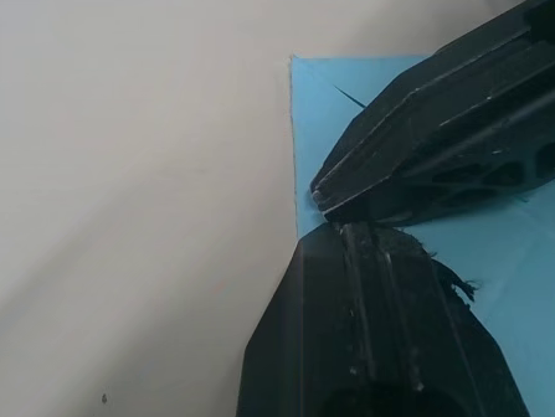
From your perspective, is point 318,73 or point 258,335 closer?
point 258,335

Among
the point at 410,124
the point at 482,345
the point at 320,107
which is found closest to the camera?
the point at 482,345

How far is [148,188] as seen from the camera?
0.118 metres

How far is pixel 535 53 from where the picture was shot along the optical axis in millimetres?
82

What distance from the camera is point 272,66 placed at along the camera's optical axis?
13.6cm

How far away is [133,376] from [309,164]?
0.190ft

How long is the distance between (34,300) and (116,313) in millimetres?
18

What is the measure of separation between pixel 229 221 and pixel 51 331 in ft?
0.139

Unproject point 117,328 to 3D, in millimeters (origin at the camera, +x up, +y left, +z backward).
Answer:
(-24, 32, -102)

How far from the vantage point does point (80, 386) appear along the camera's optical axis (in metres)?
0.097

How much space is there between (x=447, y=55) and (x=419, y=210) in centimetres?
3.0

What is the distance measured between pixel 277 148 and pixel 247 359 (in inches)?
2.54

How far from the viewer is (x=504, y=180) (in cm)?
9.0

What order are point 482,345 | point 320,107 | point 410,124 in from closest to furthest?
point 482,345 < point 410,124 < point 320,107

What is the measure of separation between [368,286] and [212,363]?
0.145 feet

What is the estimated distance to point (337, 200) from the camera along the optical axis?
0.096 meters

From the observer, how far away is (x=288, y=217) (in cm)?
11.1

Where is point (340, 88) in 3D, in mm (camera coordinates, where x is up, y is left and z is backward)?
(31, -16, -126)

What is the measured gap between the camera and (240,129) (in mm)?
125

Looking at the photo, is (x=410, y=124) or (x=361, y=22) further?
(x=361, y=22)

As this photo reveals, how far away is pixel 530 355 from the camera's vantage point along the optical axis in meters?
0.085

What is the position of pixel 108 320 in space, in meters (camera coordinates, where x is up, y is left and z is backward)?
(-0.023, 0.034, -0.103)
